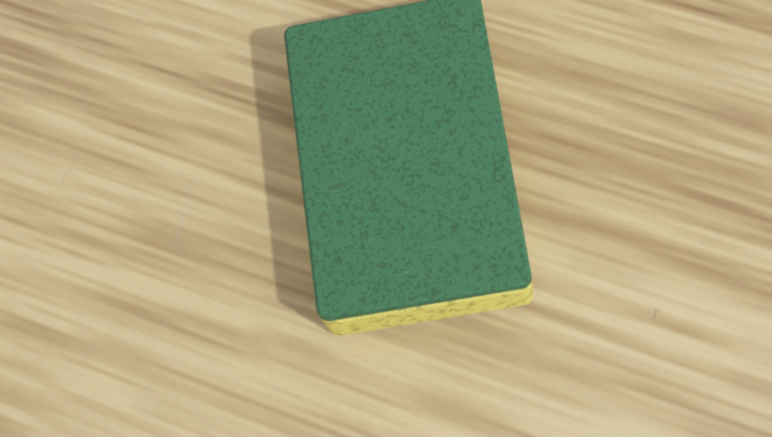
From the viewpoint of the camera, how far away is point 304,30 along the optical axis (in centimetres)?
40.2

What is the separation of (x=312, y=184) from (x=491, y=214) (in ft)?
0.184

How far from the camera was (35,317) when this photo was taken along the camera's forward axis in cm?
40.7

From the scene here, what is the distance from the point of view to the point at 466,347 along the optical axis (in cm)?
38.4

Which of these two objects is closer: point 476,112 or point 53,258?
point 476,112

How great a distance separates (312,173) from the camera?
0.384 m

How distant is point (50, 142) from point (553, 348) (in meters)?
0.186

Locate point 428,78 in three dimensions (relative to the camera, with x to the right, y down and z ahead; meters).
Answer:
(0.013, -0.044, 0.390)

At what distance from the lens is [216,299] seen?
1.315 ft

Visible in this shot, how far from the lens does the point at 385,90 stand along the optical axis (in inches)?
15.38

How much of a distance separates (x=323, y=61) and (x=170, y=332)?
0.328ft

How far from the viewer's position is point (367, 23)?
0.400 metres

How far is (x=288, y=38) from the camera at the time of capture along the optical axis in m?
0.402

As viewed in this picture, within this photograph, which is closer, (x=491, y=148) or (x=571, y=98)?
(x=491, y=148)

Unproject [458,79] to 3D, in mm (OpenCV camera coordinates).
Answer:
(23, -43, 388)

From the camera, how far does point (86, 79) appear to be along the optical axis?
435mm

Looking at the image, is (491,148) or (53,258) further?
(53,258)

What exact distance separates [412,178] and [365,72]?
0.040 metres

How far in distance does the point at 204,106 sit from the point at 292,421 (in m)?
0.114

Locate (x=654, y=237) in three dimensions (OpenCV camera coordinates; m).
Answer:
(0.084, 0.006, 0.388)

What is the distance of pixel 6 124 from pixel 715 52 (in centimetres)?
24.3
